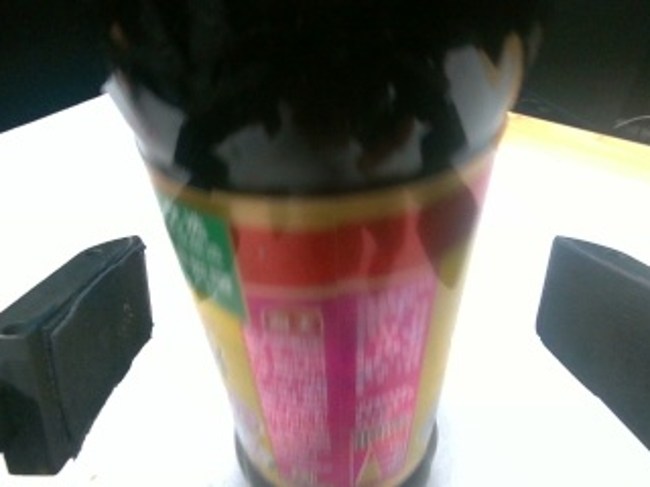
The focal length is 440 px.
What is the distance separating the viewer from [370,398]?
8.3 centimetres

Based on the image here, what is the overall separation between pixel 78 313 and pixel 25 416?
0.016 meters

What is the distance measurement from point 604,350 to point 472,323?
125 mm

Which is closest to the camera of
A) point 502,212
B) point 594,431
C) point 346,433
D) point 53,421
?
point 53,421

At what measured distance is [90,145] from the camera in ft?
1.155

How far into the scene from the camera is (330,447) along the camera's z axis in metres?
0.092

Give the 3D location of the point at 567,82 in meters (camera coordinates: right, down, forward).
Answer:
(0.842, -0.562, 1.557)

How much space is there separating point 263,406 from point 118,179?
27.2 cm

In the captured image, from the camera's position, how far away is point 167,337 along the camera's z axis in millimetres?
201

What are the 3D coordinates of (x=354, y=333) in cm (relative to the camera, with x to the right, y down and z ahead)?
(0.5, 1.4, 7.0)

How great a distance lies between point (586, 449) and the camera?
0.159 metres

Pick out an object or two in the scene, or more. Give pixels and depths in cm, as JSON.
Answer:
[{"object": "bottle", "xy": [336, 305], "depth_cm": 6.5}]

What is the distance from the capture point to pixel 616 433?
0.163 meters

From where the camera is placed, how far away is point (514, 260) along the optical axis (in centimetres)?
23.4

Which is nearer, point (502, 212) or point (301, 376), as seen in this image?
point (301, 376)

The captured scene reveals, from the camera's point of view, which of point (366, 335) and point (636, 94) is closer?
point (366, 335)

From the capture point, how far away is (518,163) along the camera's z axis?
12.08 inches
